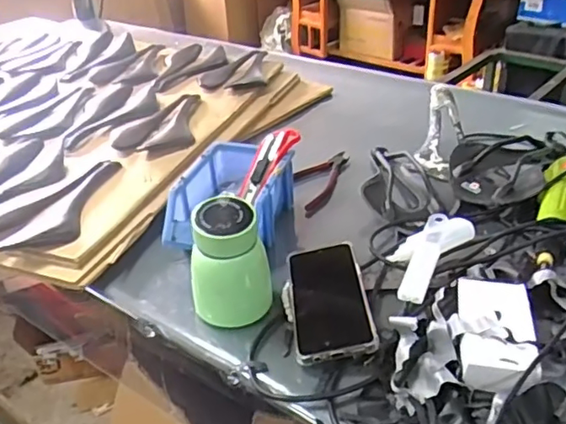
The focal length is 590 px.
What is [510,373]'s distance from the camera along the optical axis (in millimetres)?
502

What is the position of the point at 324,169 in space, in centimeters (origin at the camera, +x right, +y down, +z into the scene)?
(6.4, -6.5, 89.5)

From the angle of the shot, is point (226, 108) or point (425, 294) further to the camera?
point (226, 108)

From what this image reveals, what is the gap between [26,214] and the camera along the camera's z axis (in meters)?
0.742

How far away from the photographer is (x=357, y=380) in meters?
0.538

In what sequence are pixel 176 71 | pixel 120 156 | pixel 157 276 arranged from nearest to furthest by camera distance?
pixel 157 276, pixel 120 156, pixel 176 71

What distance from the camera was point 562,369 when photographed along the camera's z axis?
1.753 feet

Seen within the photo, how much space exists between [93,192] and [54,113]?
1.051 ft

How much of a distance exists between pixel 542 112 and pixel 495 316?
564 millimetres

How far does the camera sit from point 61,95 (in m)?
1.120

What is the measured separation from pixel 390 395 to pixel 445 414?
5.0 centimetres

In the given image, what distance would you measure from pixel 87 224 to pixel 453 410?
0.477 meters

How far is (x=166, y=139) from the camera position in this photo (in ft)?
3.001

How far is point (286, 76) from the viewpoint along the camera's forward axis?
3.856 ft

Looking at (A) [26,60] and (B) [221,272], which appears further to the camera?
(A) [26,60]

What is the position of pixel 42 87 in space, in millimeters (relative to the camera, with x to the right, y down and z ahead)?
(-477, -248, 1162)

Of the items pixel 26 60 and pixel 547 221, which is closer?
pixel 547 221

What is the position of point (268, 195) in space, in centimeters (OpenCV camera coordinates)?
(-1.8, -2.0, 70.5)

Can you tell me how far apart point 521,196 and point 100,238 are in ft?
1.750

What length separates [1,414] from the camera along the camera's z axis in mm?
1435

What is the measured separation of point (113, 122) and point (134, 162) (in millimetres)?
145

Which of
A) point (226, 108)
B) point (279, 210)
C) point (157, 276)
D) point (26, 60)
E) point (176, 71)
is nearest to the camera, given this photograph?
point (157, 276)

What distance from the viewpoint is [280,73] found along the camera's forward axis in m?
1.183
